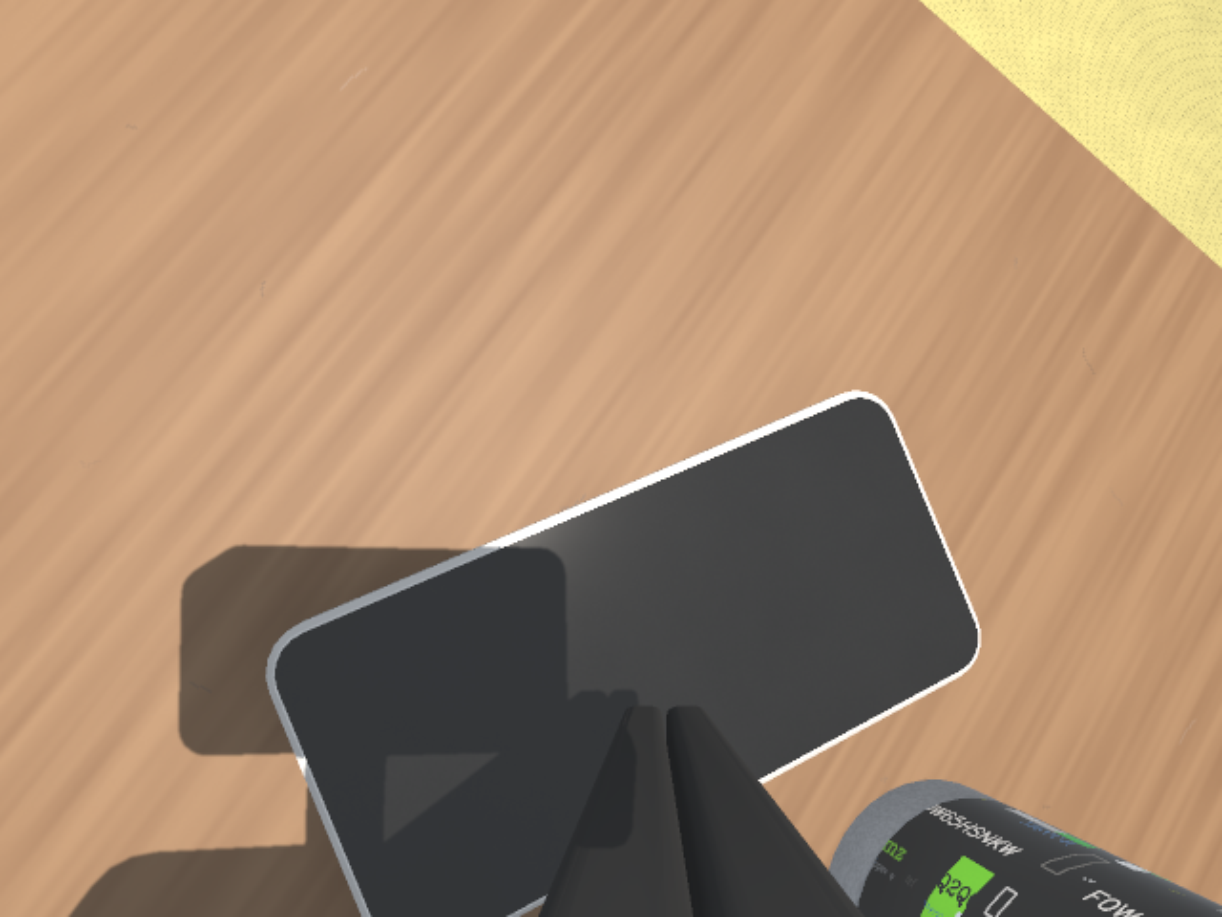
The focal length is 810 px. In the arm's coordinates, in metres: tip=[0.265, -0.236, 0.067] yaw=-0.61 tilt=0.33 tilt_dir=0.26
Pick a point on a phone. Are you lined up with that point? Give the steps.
Phone: pixel (604, 616)
Going straight down, the gripper lands at: (611, 684)
Offset right in the image ≈ -0.001 m
Offset up in the image ≈ 0.015 m
Image right, in the arm's axes = (cos(yaw), sin(yaw)) = (cos(-0.61), sin(-0.61)) = (0.820, -0.573)
Image up, in the arm's axes = (-sin(yaw), cos(yaw)) = (0.573, 0.820)
Move = offset right × image right + offset up × image up = -0.001 × (0.820, -0.573) + 0.015 × (0.573, 0.820) = (0.008, 0.013) m
Goal = tip + move = (0.265, -0.236) + (0.008, 0.013) = (0.273, -0.223) m
Distance to move = √(0.008² + 0.013²) = 0.015 m
Lined up (within 0.02 m)? 0.015 < 0.02, so yes
